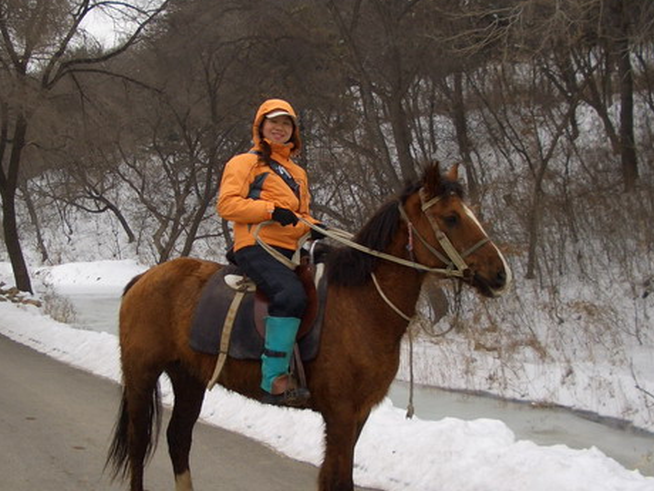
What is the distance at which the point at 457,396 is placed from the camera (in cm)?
1188

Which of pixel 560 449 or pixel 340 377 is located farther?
pixel 560 449

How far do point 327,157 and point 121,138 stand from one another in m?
13.2

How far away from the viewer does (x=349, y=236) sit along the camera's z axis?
5.71 meters

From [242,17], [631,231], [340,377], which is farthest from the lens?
[242,17]

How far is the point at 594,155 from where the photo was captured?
22480 millimetres

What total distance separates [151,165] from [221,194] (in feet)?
108

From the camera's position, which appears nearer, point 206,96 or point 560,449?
point 560,449

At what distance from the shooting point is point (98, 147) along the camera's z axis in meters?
26.4

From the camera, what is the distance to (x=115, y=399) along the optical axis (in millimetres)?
11017

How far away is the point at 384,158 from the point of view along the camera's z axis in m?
18.2

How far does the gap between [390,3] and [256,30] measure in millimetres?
5212

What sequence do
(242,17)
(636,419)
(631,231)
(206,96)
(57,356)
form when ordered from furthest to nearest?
(206,96)
(242,17)
(631,231)
(57,356)
(636,419)

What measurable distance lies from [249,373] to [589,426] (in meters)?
5.71

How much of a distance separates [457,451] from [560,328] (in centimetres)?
833

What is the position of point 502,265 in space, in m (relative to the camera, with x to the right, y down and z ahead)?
(1.00, 0.11, 5.07)

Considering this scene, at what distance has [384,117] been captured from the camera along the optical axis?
20046 mm

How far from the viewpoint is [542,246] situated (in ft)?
62.9

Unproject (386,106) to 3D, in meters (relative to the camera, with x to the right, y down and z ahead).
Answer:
(1.31, -3.11, 19.55)

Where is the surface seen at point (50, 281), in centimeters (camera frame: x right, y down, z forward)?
(-1132, 146, 3526)

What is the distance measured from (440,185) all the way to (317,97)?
17.6 metres

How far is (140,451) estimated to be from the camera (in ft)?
19.4

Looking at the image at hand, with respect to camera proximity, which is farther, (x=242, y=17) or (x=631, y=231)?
(x=242, y=17)
